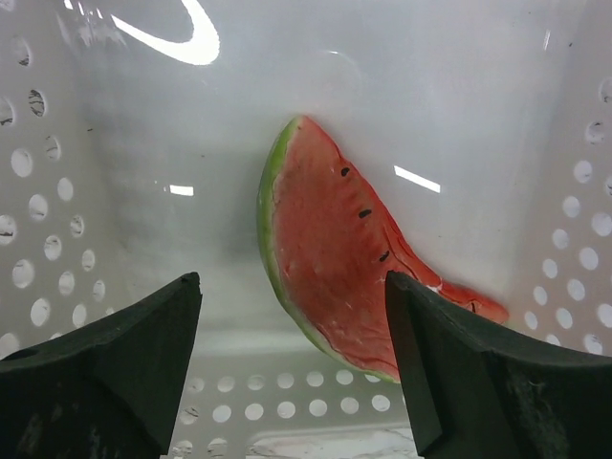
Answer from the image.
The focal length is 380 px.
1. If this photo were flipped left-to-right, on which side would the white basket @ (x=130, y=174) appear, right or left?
right
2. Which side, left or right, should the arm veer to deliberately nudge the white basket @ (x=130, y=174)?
left
